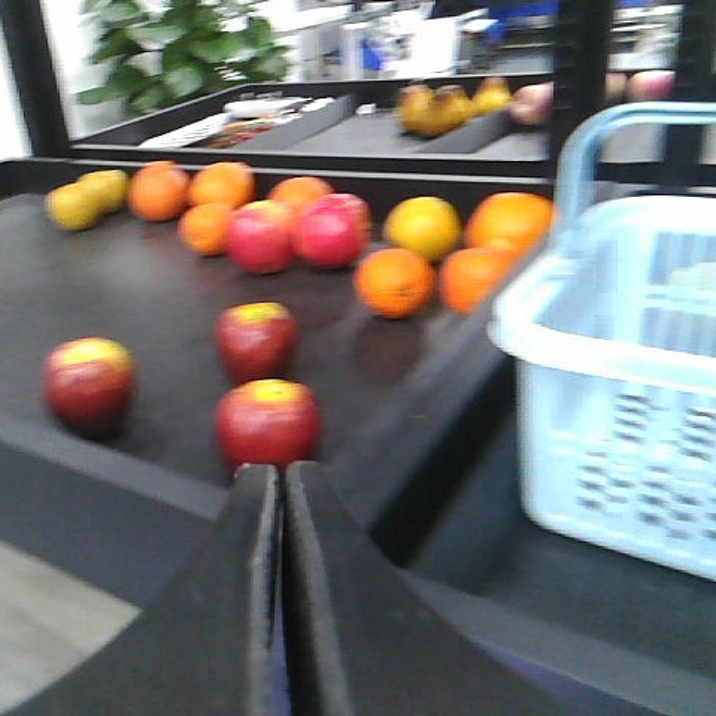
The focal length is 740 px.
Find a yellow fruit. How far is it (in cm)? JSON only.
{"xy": [422, 224], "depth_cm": 89.1}
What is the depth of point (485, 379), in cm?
53.8
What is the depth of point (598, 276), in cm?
57.7
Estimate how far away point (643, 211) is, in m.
0.591
